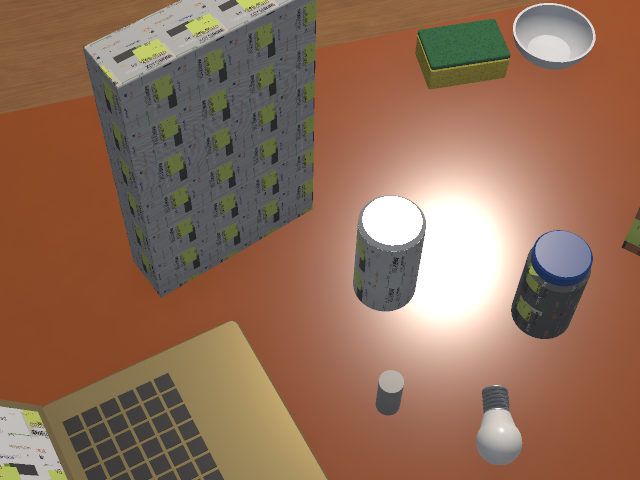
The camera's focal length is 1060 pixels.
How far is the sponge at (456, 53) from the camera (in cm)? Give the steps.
Physical size ≈ 10.5 cm
Opposite edges: (418, 60), (506, 46)
Apparent size = √((506 − 418)² + (60 − 46)²) = 89 px
Distance = focal length × physical size / apparent size = 1060 × 10.5 / 89 = 125.1 cm
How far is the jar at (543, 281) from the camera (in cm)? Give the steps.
Physical size ≈ 6.0 cm
Opposite edges: (522, 272), (580, 297)
Apparent size = √((580 − 522)² + (297 − 272)²) = 63 px
Distance = focal length × physical size / apparent size = 1060 × 6.0 / 63 = 101.0 cm
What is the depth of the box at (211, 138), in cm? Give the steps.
Physical size ≈ 20.4 cm
Opposite edges: (110, 163), (313, 115)
Apparent size = √((313 − 110)² + (163 − 115)²) = 209 px
Distance = focal length × physical size / apparent size = 1060 × 20.4 / 209 = 103.5 cm
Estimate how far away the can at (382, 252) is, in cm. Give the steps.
Physical size ≈ 6.2 cm
Opposite edges: (356, 250), (420, 255)
Apparent size = √((420 − 356)² + (255 − 250)²) = 64 px
Distance = focal length × physical size / apparent size = 1060 × 6.2 / 64 = 102.7 cm
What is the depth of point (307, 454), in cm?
100.8
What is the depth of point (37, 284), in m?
1.122
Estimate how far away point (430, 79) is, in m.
1.268
